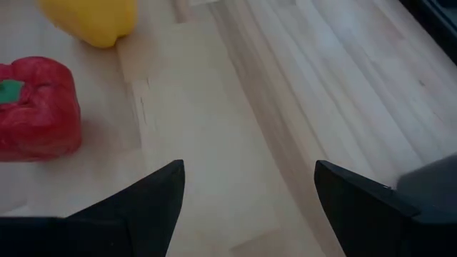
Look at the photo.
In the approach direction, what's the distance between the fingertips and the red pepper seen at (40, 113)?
Approx. 1.6 in.

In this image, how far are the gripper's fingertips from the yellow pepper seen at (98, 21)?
Approx. 7.8 in.

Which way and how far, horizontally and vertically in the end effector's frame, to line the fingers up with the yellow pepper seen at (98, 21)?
Left 5.1 in, then up 2.9 in.

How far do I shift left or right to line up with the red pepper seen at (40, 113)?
Left 5.0 in.

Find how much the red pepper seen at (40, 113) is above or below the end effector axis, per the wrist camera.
Up 0.6 in.

